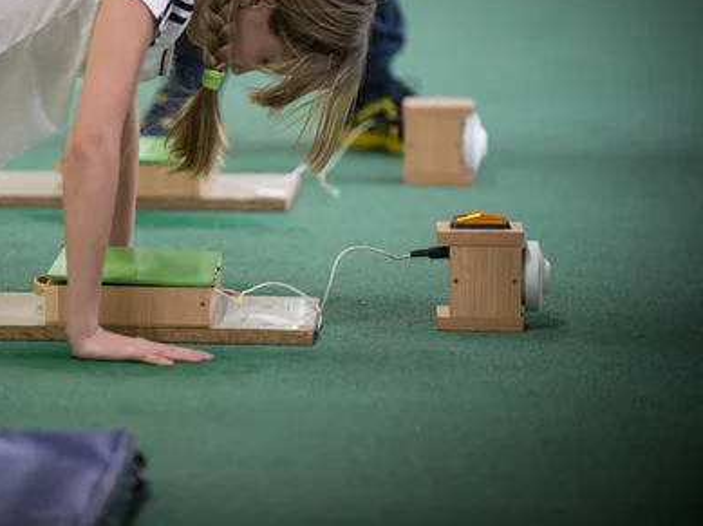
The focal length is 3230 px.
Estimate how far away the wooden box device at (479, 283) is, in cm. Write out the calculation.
Opposite edges: (482, 228), (482, 331)
Physical span ≈ 16.9 cm
Apparent span = 331 - 228 = 103 px
Depth = focal length × physical span / apparent span = 3230 × 16.9 / 103 = 530.0 cm
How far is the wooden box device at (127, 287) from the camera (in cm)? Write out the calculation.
Opposite edges: (34, 286), (220, 286)
Physical span ≈ 29.8 cm
Apparent span = 220 - 34 = 186 px
Depth = focal length × physical span / apparent span = 3230 × 29.8 / 186 = 517.5 cm
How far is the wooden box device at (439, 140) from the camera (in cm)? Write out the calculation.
Opposite edges: (444, 97), (444, 185)
Physical span ≈ 19.7 cm
Apparent span = 185 - 97 = 88 px
Depth = focal length × physical span / apparent span = 3230 × 19.7 / 88 = 723.1 cm
